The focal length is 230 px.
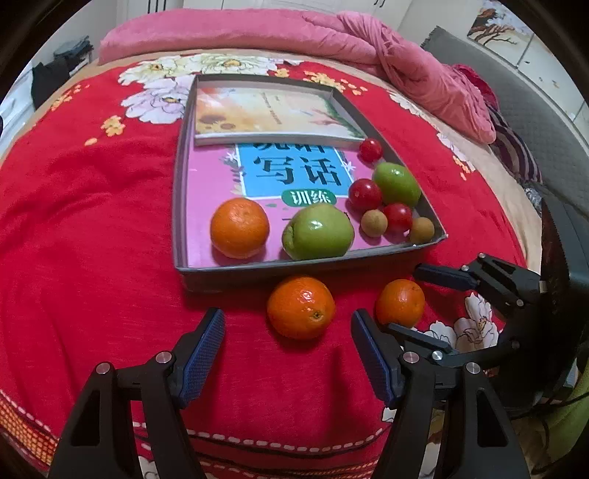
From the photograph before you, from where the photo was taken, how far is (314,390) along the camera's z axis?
0.126 m

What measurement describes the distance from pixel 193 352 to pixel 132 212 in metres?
0.135

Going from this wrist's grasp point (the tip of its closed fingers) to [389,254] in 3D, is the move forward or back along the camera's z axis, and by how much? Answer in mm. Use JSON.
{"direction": "forward", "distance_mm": 20}

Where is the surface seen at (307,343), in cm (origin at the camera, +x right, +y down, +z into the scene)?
(1.2, 6.0, 14.1)

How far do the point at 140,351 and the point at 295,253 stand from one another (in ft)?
0.382

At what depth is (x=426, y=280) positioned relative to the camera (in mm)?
171

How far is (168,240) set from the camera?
0.479ft

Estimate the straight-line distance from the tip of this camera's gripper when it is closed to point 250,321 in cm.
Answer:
2.7

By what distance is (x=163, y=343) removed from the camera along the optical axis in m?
0.112

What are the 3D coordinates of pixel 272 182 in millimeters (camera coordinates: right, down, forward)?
(-16, -61, 191)

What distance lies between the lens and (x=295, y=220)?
0.463ft

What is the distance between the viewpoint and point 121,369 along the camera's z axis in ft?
0.210

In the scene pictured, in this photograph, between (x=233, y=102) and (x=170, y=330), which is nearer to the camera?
(x=170, y=330)

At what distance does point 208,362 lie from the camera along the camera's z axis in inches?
3.47

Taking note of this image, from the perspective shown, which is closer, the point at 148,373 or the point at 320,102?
the point at 148,373

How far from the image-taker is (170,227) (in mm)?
151

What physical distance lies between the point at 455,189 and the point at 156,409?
0.421 m

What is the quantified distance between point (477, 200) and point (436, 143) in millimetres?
137

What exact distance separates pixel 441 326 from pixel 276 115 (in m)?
0.288

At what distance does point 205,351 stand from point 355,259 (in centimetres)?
10.2

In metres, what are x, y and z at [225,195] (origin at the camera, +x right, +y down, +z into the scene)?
(-0.052, -0.046, 0.173)

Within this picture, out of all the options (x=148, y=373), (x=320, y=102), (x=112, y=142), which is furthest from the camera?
(x=320, y=102)

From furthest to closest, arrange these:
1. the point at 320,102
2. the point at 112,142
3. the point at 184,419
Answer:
the point at 320,102 > the point at 112,142 > the point at 184,419

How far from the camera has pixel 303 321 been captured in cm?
11.9

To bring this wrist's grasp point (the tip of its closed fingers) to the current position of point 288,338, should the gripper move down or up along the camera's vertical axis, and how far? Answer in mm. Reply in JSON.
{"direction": "down", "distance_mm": 21}

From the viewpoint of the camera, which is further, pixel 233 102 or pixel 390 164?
pixel 233 102

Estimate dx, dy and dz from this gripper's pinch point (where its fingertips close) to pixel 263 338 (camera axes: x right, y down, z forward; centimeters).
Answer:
(-1.6, 1.9, 0.4)
